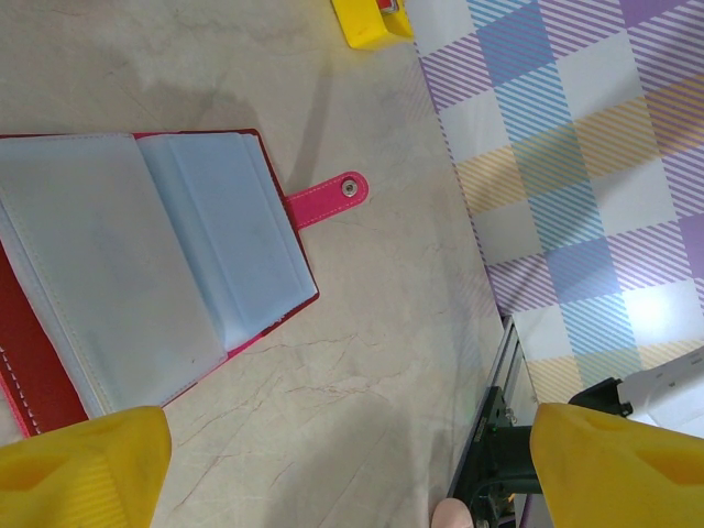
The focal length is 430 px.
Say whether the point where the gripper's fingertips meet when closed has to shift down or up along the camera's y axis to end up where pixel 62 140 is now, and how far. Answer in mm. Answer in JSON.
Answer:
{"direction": "up", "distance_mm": 77}

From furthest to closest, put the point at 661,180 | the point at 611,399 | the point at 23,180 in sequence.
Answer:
the point at 661,180 → the point at 611,399 → the point at 23,180

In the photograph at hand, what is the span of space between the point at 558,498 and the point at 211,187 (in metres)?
0.174

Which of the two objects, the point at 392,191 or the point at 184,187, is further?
the point at 392,191

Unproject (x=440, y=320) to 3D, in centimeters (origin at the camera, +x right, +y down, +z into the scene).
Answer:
(9.6, 5.6, 44.0)

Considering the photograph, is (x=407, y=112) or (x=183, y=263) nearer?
(x=183, y=263)

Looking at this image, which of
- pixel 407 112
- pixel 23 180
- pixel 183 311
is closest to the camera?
pixel 23 180

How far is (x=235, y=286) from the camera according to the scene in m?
0.196

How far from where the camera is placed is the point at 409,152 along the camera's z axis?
48.3cm

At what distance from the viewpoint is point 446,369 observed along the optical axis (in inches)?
16.52

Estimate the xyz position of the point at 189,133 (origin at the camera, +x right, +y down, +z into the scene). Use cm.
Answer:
(-7.5, -6.4, 20.7)

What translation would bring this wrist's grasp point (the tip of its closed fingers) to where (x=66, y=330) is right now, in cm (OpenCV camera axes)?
(-8.5, -1.6, 3.6)

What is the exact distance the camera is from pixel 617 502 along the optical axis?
66 mm

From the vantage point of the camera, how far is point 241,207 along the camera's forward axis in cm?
21.2

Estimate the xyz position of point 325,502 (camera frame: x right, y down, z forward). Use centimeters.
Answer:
(-1.1, 12.6, 22.9)

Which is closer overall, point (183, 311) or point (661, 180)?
point (183, 311)

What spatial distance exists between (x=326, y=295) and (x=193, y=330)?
115 mm

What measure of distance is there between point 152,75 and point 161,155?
0.154ft

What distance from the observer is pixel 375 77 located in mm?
450

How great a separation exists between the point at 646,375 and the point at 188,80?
1.403 feet

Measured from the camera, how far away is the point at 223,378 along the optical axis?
0.629 feet

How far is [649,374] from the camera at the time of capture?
1.242 ft

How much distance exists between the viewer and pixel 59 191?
5.40 inches

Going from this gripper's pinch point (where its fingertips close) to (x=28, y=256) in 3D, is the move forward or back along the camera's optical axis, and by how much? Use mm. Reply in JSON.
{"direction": "forward", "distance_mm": 32}

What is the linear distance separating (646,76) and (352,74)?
441 mm

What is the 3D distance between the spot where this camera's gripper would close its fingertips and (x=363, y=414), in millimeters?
197

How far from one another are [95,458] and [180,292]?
108mm
